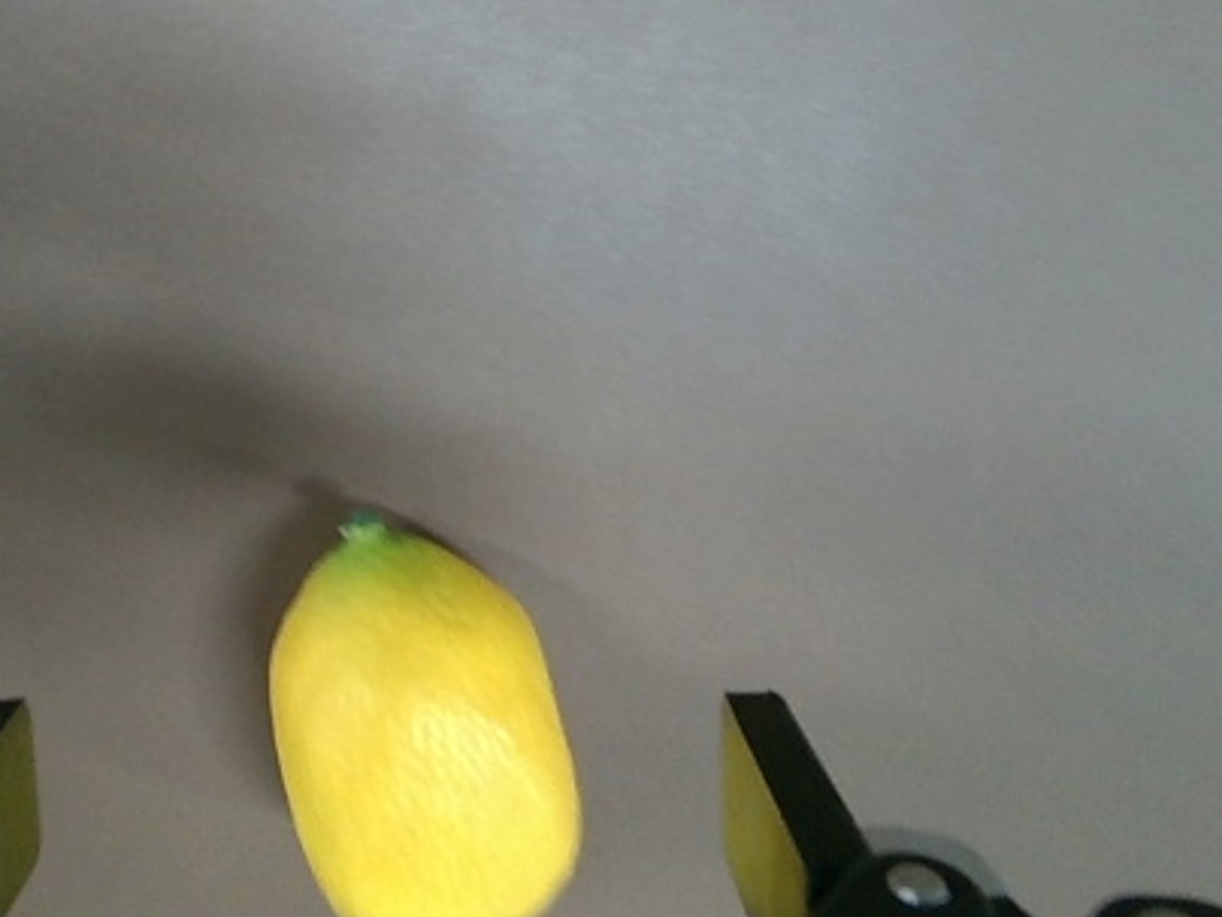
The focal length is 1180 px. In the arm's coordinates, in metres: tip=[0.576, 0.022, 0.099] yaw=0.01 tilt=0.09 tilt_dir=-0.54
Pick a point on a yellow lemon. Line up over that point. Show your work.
Yellow lemon: at (424, 742)
Spot straight below the gripper: (371, 485)
Offset right in the picture ≈ 0.009 m
Offset up in the picture ≈ -0.033 m
Picture right, in the arm's axes = (cos(yaw), sin(yaw)) = (cos(0.01), sin(0.01)) = (1.000, 0.010)
Picture up, in the arm's axes = (-sin(yaw), cos(yaw)) = (-0.010, 1.000)
Move = offset right × picture right + offset up × picture up = 0.009 × (1.000, 0.010) + (-0.033) × (-0.010, 1.000) = (0.009, -0.033) m
New position = tip + move = (0.576, 0.022) + (0.009, -0.033) = (0.585, -0.011) m
Distance to move = √(0.009² + (-0.033)²) = 0.034 m
Already lined up (within 0.02 m)? 0.034 ≥ 0.02, so no
